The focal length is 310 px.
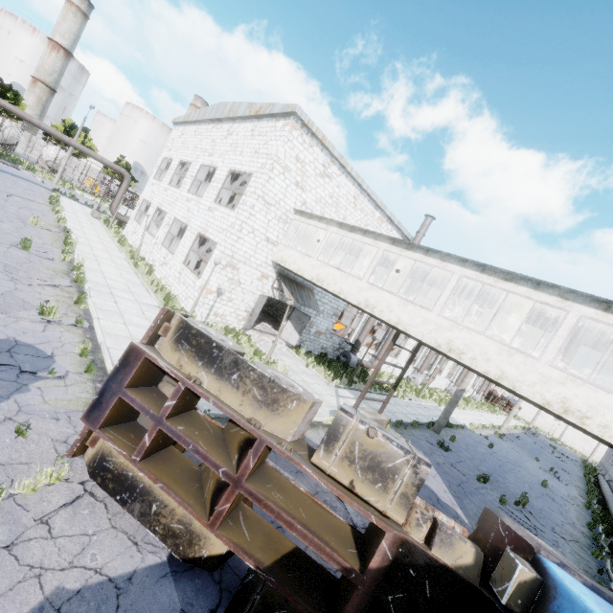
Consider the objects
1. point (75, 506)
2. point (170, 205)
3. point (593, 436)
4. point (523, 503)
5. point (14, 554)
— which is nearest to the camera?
point (14, 554)

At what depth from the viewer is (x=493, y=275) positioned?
9398 millimetres

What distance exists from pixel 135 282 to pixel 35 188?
21.4 m

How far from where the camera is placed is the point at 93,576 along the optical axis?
3.77 m

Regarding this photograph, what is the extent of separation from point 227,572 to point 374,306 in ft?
29.6

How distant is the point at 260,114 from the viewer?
53.8 ft

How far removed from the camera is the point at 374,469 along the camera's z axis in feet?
13.4

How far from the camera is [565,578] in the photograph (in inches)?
121

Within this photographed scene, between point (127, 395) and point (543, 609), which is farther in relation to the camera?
point (127, 395)

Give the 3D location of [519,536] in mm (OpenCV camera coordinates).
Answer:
(2565, 2773, 3689)

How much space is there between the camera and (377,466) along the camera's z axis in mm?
4086

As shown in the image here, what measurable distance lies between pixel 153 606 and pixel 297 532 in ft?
6.45

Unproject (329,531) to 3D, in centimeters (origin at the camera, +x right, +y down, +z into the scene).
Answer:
(32, 309, 421)

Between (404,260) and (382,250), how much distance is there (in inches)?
140

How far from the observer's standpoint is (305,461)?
13.9 feet

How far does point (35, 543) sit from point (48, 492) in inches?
29.3

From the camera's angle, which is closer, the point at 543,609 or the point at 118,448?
the point at 543,609

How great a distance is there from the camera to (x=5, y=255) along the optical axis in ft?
36.5

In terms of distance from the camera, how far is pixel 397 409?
19.6m

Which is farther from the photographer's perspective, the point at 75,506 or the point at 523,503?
the point at 523,503

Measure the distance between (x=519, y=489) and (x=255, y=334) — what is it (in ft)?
55.0

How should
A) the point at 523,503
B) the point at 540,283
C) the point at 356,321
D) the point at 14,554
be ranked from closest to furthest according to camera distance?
the point at 14,554 → the point at 540,283 → the point at 523,503 → the point at 356,321

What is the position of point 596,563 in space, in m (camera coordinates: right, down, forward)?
(11.74, 10.42, 12.42)
